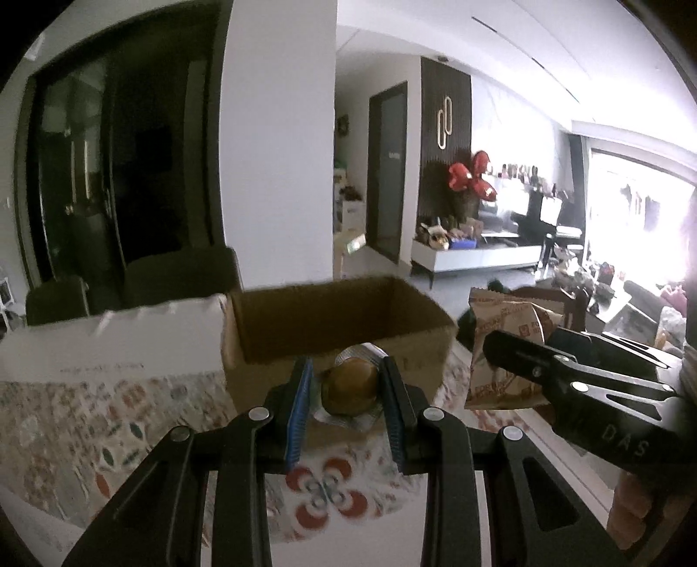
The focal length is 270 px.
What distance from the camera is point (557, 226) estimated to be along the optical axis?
2671 millimetres

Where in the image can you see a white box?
(117, 344)

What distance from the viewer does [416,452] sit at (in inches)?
2.78

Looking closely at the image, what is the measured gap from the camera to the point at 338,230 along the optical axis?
11.823ft

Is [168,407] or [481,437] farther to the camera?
[168,407]

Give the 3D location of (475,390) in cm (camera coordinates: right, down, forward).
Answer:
(7.6, 5.5, 13.7)

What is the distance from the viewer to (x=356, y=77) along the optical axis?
259.4 cm

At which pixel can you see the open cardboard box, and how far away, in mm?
[339, 314], 372 mm

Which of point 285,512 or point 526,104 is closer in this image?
point 285,512

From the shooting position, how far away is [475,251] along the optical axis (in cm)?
239.7

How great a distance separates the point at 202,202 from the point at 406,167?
6.655ft

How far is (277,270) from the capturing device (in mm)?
1460

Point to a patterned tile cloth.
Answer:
(109, 418)

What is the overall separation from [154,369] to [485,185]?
276.9cm

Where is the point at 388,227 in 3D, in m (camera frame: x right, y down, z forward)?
(0.526, -0.832, 3.150)

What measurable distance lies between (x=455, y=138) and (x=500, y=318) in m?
2.79

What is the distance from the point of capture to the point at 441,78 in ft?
6.11

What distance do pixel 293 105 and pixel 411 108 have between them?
1.66 meters

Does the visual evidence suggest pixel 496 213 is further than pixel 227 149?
Yes

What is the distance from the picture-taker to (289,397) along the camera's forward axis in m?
0.10
